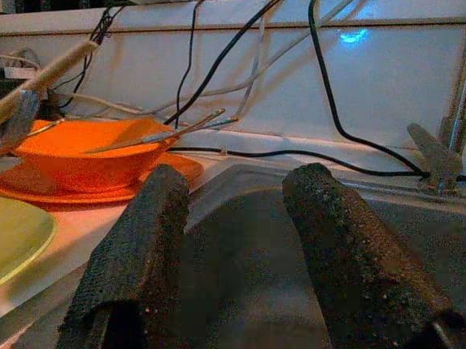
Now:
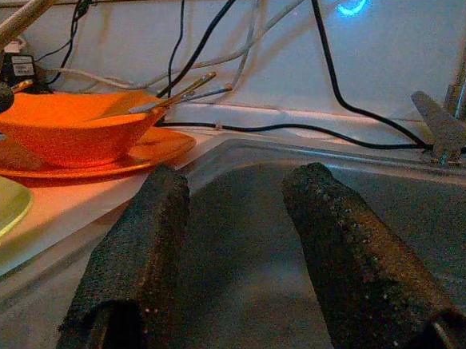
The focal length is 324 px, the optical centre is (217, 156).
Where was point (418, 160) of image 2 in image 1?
[416, 187]
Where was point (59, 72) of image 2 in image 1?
[72, 97]
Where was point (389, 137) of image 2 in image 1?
[387, 165]
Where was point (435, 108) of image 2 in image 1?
[429, 138]
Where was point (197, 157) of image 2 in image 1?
[205, 183]
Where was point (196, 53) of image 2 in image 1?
[204, 84]
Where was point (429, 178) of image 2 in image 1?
[426, 206]
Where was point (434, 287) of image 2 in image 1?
on the gripper
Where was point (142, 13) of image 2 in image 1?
[153, 44]
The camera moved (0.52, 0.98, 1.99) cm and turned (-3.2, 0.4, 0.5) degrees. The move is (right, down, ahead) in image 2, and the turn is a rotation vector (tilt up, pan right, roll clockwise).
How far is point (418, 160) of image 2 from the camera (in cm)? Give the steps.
Same point in image 1: (416, 187)
Lens distortion: small
With the camera's turn undone = (416, 187) rotated by (3.2, -0.4, -0.5) degrees = (412, 167)
Parallax in y = 167 − 160 = 7 px, too small to triangulate
Depth ≈ 36.5 cm
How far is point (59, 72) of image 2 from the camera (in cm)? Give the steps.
Same point in image 1: (72, 97)
Lens distortion: small
With the camera's turn undone = (72, 97) rotated by (3.2, -0.4, -0.5) degrees = (67, 79)
Parallax in x = 67 − 59 = 8 px, too small to triangulate
Depth ≈ 60.7 cm
